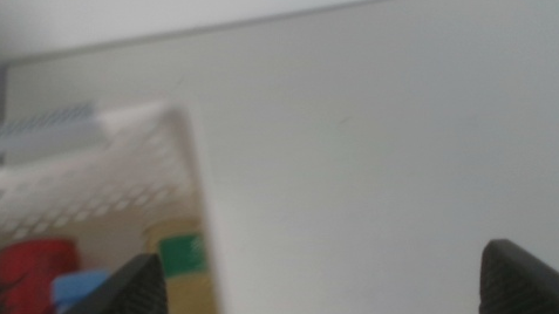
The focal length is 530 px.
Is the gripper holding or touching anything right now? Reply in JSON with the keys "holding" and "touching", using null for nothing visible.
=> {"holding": null, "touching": null}
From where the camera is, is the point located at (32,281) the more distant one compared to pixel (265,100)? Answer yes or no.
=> no
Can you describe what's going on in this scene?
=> The view is blurry and mostly filled by a plain, pale grey-white surface. On the left is a light-coloured container with holes along its side and a few colourful items in it. Dark shapes, probably the gripper's fingertips, poke in at the bottom left and right edges.
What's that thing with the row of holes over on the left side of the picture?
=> A pale, perforated bin or basket
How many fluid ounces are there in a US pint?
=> 16 fluid ounces
